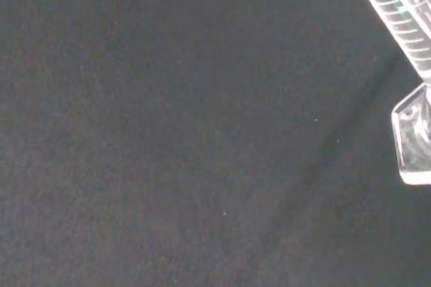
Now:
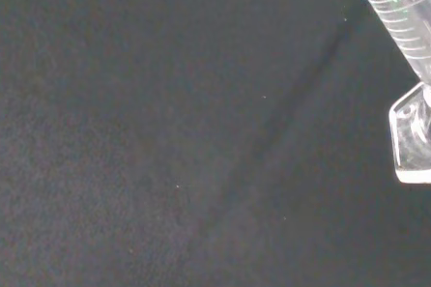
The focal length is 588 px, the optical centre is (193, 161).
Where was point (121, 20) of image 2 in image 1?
[166, 41]
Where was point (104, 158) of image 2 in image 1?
[149, 183]
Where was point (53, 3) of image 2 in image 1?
[98, 24]
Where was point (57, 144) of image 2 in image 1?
[101, 167]
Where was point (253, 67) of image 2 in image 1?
[304, 88]
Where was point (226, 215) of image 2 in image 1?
[277, 245]
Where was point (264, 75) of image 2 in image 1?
[315, 97]
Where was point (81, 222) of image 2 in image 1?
[124, 250]
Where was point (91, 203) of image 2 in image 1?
[134, 229]
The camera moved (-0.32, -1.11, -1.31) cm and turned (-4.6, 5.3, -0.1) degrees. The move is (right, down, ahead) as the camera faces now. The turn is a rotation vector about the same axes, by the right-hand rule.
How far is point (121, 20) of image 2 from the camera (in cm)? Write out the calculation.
In image 1: (166, 41)
Lens distortion: small
With the camera's turn undone = (166, 41) rotated by (4.6, -5.3, 0.1) degrees = (110, -11)
Shift in y = -11 - 20 = -31 px
Pixels from centre = -11 - 161 = -172 px
Depth = (focal length * move down - pixels from centre * move ahead) / shift = (588 * (-1.11) - (-172) * (-1.31)) / (-31) = (-652.68 - 225.32) / (-31) = -878 / (-31) = 28.3 cm
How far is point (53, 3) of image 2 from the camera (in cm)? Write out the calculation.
In image 1: (98, 24)
Lens distortion: small
With the camera's turn undone = (98, 24) rotated by (4.6, -5.3, 0.1) degrees = (39, -30)
Shift in y = -30 - 3 = -33 px
Pixels from centre = -30 - 161 = -191 px
Depth = (focal length * move down - pixels from centre * move ahead) / shift = (588 * (-1.11) - (-191) * (-1.31)) / (-33) = (-652.68 - 250.21) / (-33) = -902.89 / (-33) = 27.4 cm
